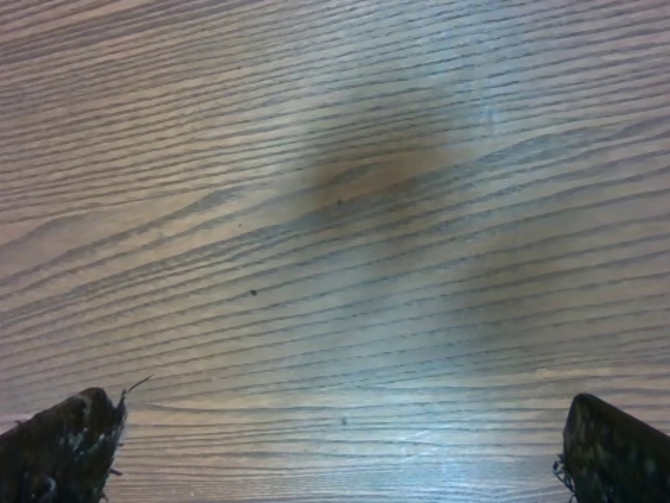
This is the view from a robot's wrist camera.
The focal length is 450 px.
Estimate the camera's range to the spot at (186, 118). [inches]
9.1 inches
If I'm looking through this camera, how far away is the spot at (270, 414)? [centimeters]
26.8 centimeters
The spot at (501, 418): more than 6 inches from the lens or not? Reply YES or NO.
YES
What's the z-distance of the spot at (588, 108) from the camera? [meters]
0.198 meters
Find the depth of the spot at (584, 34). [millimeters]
191 millimeters
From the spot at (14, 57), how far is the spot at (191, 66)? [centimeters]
9.8 centimeters
